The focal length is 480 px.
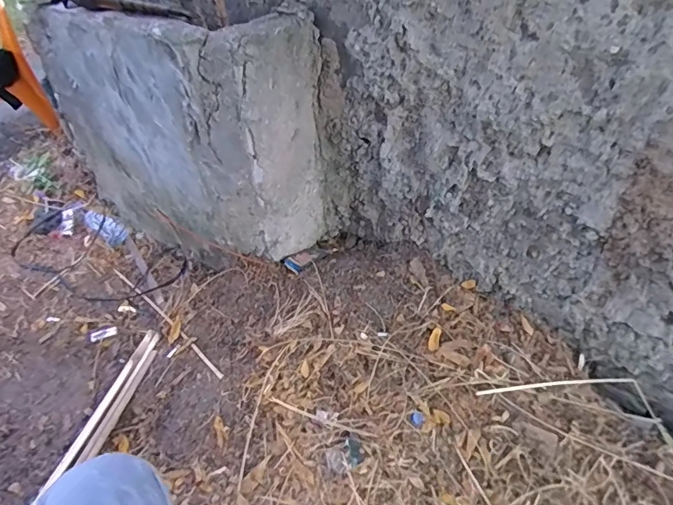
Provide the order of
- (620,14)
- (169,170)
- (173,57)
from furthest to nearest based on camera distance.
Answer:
1. (169,170)
2. (173,57)
3. (620,14)

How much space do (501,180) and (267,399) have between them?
621 millimetres

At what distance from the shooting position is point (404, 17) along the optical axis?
0.839 metres

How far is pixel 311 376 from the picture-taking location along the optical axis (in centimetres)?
98.7

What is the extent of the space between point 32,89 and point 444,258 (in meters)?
1.504

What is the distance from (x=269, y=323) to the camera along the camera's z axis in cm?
105.8

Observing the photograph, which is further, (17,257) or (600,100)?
(17,257)

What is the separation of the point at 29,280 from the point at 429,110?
110.6 cm

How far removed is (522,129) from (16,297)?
1271mm

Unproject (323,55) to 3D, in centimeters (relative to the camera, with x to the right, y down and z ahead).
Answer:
(-2.7, -40.7, 98.6)

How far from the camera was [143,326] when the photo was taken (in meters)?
1.135

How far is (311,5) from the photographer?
37.11 inches

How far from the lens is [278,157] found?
1.020 metres

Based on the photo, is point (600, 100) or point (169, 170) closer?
point (600, 100)

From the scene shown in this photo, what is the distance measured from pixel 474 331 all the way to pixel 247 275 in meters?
0.527

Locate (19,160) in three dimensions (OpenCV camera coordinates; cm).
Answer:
(-104.1, -30.3, 156.6)

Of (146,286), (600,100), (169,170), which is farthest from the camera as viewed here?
(146,286)

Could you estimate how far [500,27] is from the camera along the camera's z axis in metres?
0.758

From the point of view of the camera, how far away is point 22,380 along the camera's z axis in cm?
107.2

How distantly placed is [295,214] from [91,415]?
0.606 meters

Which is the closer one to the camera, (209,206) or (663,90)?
(663,90)

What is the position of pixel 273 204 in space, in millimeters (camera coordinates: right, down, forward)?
(-140, -107, 1068)

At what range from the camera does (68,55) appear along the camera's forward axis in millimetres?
1105
